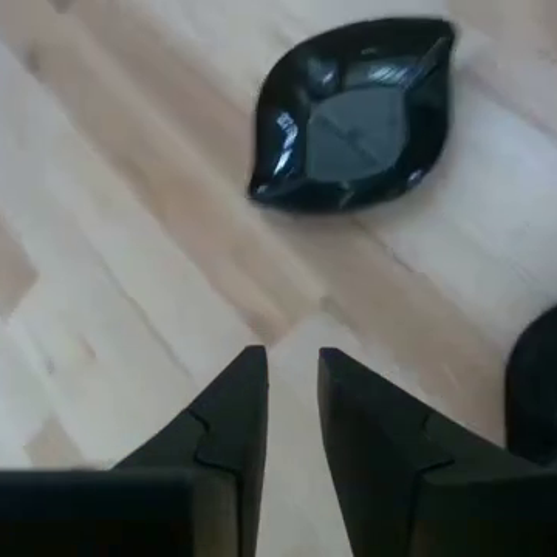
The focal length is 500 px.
**Question:** In the robot's wrist image, does the tool tip move up or down to aim at the rounded mini shaped plate at [353, 113]? Return JSON.
**Answer:** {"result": "up"}

**Question:** Can you confirm the rounded mini shaped plate at [353, 113] lies to the right of the end effector? Return JSON.
**Answer:** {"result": true}

**Question:** How far is the rounded mini shaped plate at [353, 113] beyond where the jaws currently end, along the gripper axis in cm? Return JSON.
**Answer:** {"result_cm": 13.9}

